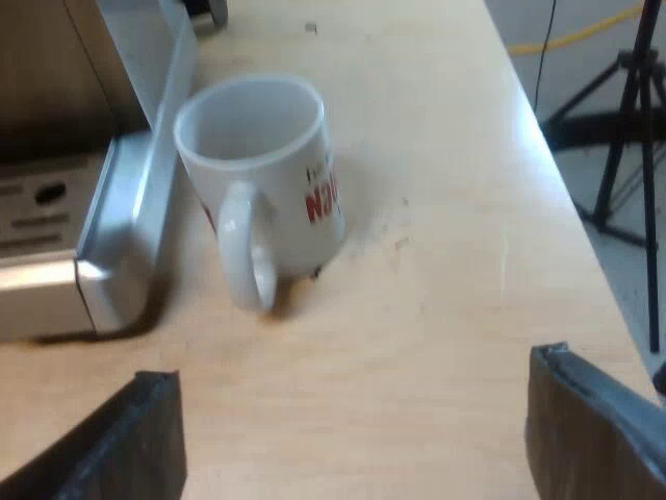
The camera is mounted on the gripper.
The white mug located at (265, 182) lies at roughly 0.327 m from the camera.
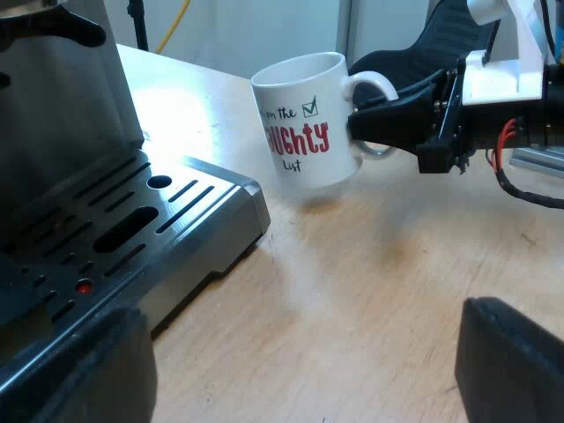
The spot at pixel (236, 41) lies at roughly 1.425 m from the camera.
